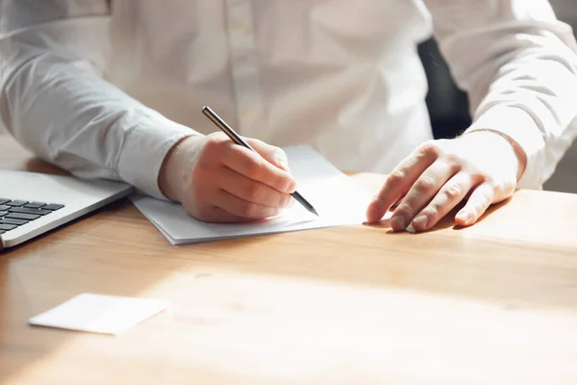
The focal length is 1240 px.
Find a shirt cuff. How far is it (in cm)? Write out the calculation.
Pixel: (148, 150)
Opposite edges: (135, 186), (162, 115)
Size in the image = sqrt((162 - 135)^2 + (186 - 115)^2) = 76 px
Physical size: about 7.4 cm
Depth = focal length * physical size / size in the image = 1240 * 7.4 / 76 = 120.7 cm
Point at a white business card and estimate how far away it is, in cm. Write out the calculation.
Pixel: (99, 314)
Opposite edges: (28, 320), (165, 307)
Size in the image = sqrt((165 - 28)^2 + (320 - 307)^2) = 138 px
Physical size: about 10.5 cm
Depth = focal length * physical size / size in the image = 1240 * 10.5 / 138 = 94.3 cm
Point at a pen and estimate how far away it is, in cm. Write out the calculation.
Pixel: (245, 144)
Opposite edges: (204, 107), (317, 216)
Size in the image = sqrt((317 - 204)^2 + (216 - 107)^2) = 157 px
Physical size: about 14.4 cm
Depth = focal length * physical size / size in the image = 1240 * 14.4 / 157 = 113.7 cm
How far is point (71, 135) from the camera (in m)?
1.30
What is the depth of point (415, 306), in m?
0.94
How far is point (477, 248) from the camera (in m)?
1.06
